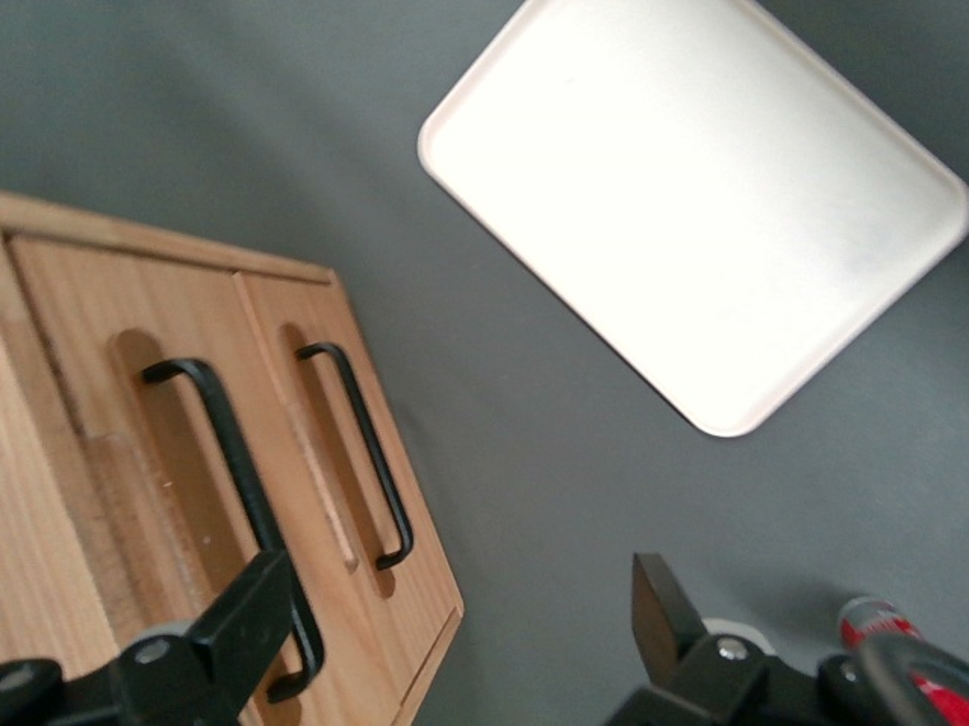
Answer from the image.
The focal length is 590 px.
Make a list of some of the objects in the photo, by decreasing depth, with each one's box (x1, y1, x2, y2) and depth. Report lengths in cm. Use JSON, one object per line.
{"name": "white tray", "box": [419, 0, 969, 436], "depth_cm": 47.9}
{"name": "red can", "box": [839, 596, 969, 726], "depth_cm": 46.9}
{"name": "wooden cabinet", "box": [0, 195, 463, 724], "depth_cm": 24.4}

